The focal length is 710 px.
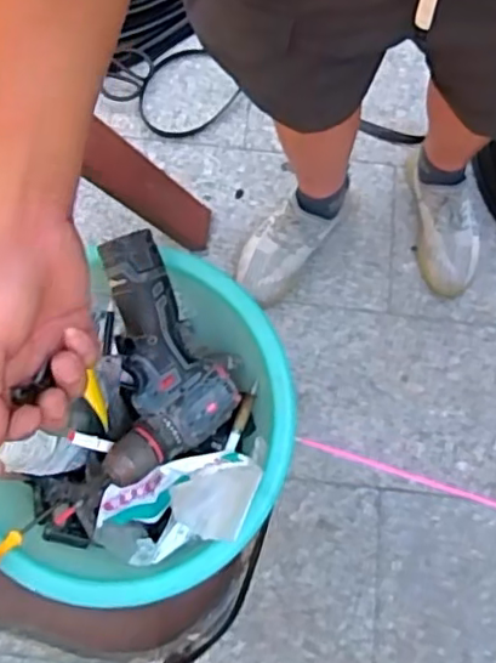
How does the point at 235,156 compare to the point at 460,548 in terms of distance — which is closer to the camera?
the point at 460,548

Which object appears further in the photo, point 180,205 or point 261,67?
point 180,205

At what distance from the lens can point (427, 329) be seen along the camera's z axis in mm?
1262

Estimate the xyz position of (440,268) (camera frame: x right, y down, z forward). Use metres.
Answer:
(0.341, -0.112, 1.248)

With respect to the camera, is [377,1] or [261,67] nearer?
[377,1]

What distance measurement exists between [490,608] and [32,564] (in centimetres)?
80.8

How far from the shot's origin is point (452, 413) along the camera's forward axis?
1230 mm

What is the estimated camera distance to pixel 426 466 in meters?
1.213

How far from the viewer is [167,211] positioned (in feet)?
4.024

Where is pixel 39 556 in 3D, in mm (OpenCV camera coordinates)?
(-185, 197, 666)

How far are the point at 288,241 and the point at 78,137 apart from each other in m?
0.791

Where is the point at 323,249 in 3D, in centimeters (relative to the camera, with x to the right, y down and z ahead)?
(13.6, -15.0, 127.4)

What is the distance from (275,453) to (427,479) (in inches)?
24.49

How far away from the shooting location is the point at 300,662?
116.3cm

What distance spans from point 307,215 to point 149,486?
0.628 metres

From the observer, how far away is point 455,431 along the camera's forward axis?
1225mm

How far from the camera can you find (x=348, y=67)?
784 millimetres

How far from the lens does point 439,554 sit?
1187 millimetres

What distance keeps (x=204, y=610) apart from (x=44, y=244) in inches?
18.65

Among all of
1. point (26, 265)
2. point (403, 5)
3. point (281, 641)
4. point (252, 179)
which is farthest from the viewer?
point (252, 179)

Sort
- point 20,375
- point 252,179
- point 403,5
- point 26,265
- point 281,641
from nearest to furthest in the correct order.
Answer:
point 26,265
point 20,375
point 403,5
point 281,641
point 252,179

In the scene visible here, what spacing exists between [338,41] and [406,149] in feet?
2.166

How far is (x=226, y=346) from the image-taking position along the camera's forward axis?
75.9cm
